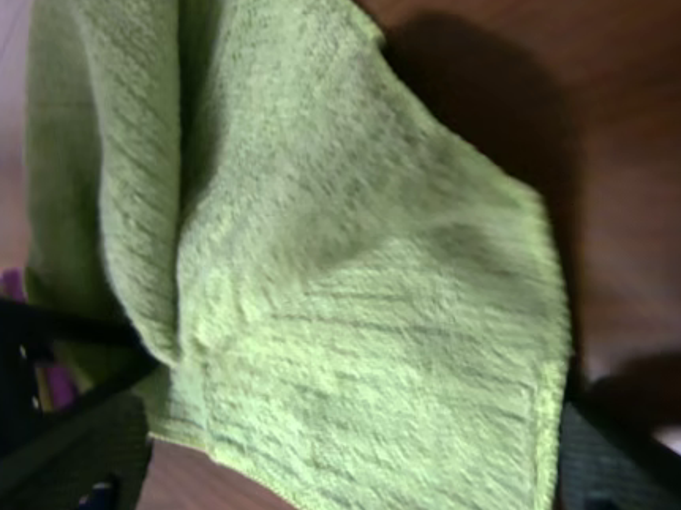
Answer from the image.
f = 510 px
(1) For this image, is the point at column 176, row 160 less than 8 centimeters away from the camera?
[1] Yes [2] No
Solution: 2
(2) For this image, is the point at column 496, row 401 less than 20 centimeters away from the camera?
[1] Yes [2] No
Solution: 1
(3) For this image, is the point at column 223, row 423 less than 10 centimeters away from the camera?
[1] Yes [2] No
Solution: 2
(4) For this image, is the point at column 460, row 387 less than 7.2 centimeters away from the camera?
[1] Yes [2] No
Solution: 2
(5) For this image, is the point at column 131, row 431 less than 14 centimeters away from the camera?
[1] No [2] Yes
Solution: 2
